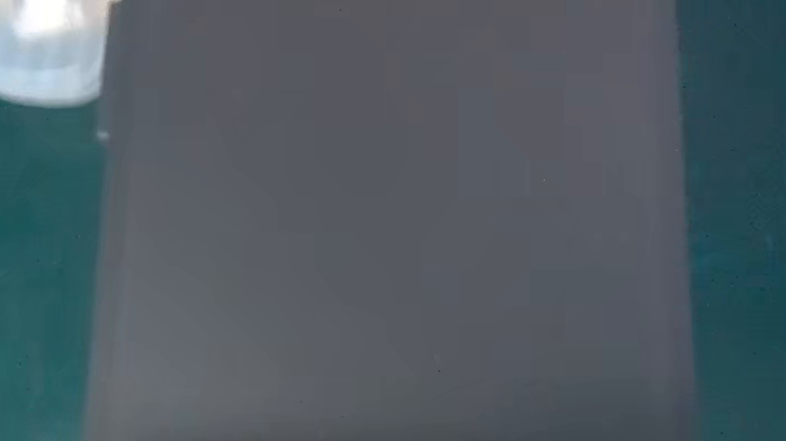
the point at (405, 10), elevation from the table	11.4in
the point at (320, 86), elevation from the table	11.3in
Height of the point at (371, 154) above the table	11.2in
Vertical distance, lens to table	14.7in
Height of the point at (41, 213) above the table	0.0in
